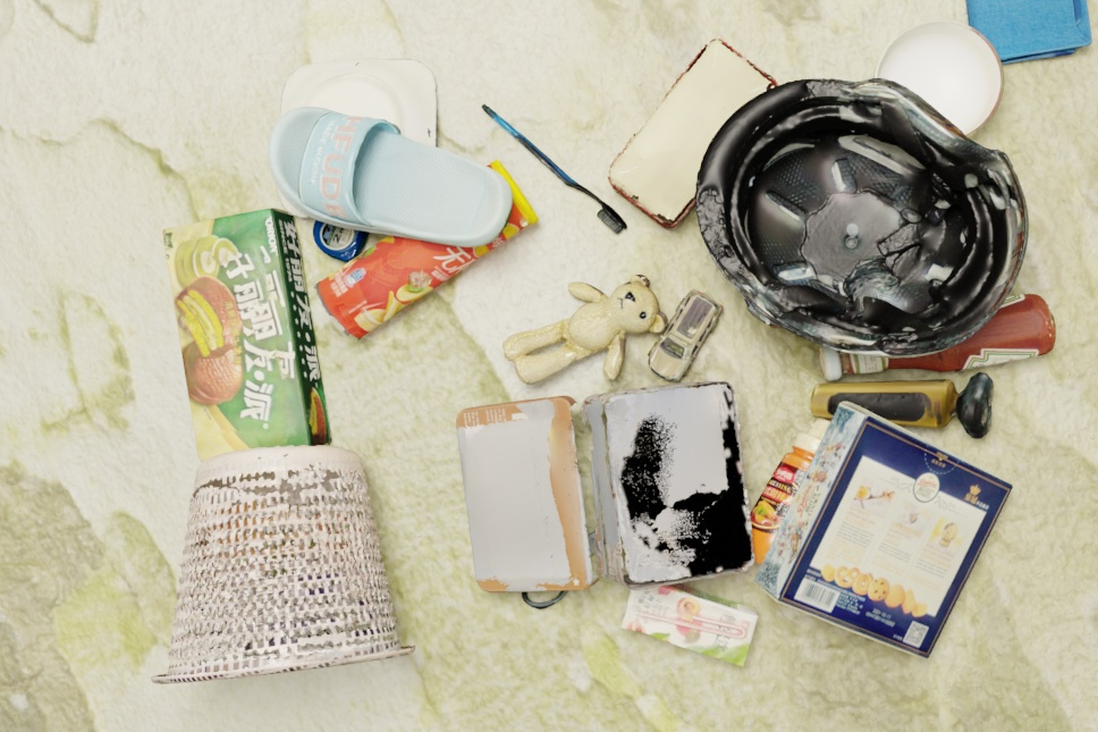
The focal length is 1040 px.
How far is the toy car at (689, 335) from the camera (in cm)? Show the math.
Opposite edges: (707, 295), (658, 376)
Physical span ≈ 9.1 cm
Span in the image = √((707 - 658)² + (376 - 295)²) = 95 px
Depth = focal length · physical span / span in the image = 1040 · 9.1 / 95 = 99.6 cm
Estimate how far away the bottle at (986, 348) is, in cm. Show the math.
Opposite edges: (824, 378), (1054, 319)
Physical span ≈ 21.8 cm
Span in the image = √((1054 - 824)² + (378 - 319)²) = 237 px
Depth = focal length · physical span / span in the image = 1040 · 21.8 / 237 = 95.7 cm
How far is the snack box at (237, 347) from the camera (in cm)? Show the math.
Opposite edges: (230, 215), (267, 447)
Physical span ≈ 23.1 cm
Span in the image = √((267 - 230)² + (447 - 215)²) = 235 px
Depth = focal length · physical span / span in the image = 1040 · 23.1 / 235 = 102.2 cm
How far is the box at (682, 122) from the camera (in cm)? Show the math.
Opposite edges: (746, 58), (635, 207)
Physical span ≈ 17.4 cm
Span in the image = √((746 - 635)² + (207 - 58)²) = 186 px
Depth = focal length · physical span / span in the image = 1040 · 17.4 / 186 = 97.3 cm
